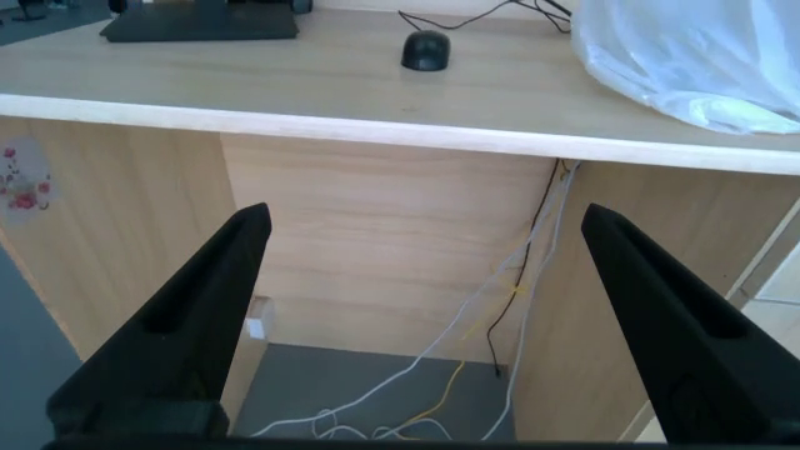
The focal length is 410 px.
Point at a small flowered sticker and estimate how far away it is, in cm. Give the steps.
Position in the image: (25, 179)
Edges: (29, 136), (29, 218)
Size in pixels = 218 - 136 = 82 px
True size ≈ 9.3 cm
Distance from the camera = focal length · true size / size in pixels = 410 · 9.3 / 82 = 46.5 cm
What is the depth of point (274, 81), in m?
0.387
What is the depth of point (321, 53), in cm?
46.6
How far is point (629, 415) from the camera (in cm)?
55.0
